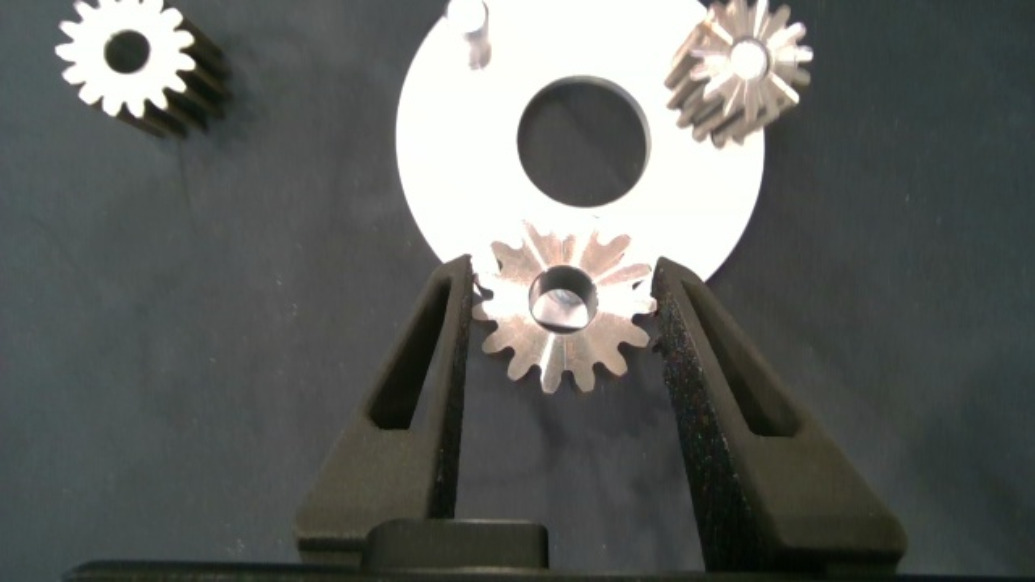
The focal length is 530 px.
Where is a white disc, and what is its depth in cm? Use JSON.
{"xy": [605, 41], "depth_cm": 19.1}
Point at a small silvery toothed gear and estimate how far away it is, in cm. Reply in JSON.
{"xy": [149, 70], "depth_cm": 16.5}
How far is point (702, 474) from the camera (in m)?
0.090
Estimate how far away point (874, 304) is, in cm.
20.4
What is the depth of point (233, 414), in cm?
18.9
